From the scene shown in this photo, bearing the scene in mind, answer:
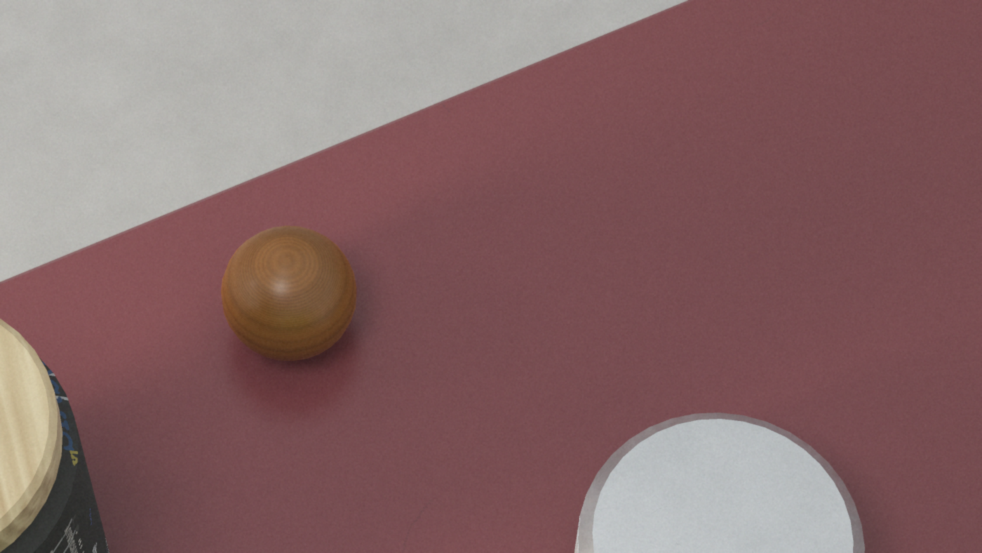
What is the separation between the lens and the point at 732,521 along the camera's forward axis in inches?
30.60

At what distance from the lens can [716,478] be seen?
784 mm

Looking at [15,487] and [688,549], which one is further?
[688,549]

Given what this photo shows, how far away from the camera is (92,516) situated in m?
0.742

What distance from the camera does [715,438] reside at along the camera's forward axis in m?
0.790

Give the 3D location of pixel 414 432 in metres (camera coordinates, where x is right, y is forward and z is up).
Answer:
(-0.024, 0.827, -0.049)

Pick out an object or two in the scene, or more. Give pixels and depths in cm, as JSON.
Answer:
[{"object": "ball", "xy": [288, 293], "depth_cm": 80.3}]

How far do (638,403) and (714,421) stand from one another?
0.151 feet

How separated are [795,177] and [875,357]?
0.230ft

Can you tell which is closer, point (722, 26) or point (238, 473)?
point (238, 473)

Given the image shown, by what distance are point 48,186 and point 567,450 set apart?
0.911 m

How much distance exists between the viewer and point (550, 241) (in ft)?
2.823

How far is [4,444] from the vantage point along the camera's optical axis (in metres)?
0.689

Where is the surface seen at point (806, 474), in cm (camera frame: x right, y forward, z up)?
(9.4, 78.5, -5.9)

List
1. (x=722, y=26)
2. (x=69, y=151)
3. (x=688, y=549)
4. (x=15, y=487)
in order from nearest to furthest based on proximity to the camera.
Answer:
(x=15, y=487), (x=688, y=549), (x=722, y=26), (x=69, y=151)

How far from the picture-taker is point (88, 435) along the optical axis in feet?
2.700

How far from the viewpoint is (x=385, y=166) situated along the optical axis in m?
0.872

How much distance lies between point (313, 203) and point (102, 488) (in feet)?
0.394
